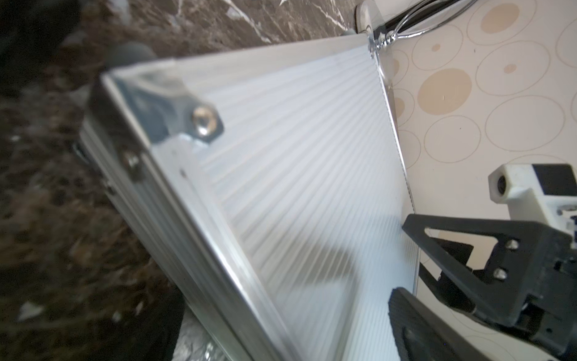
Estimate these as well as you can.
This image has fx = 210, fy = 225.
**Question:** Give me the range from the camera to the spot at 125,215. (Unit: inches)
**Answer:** 3.2

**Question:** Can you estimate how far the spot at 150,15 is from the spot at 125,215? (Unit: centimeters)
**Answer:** 9.5

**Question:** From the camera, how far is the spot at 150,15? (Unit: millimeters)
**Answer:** 105

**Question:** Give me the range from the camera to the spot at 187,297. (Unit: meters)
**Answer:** 0.093

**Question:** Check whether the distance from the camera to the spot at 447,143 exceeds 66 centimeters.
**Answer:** no

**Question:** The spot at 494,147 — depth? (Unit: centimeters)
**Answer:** 44.6

